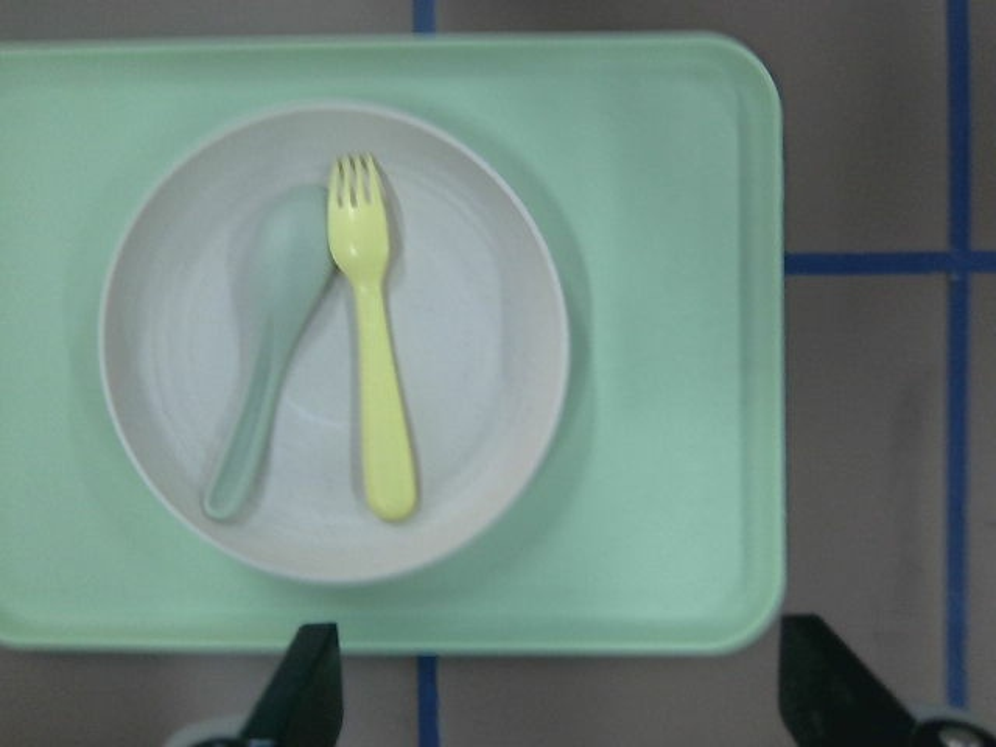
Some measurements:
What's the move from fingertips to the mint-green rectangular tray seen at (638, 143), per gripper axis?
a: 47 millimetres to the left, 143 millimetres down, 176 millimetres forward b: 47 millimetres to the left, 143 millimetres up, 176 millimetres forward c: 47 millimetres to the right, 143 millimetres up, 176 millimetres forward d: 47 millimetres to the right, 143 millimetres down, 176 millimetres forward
c
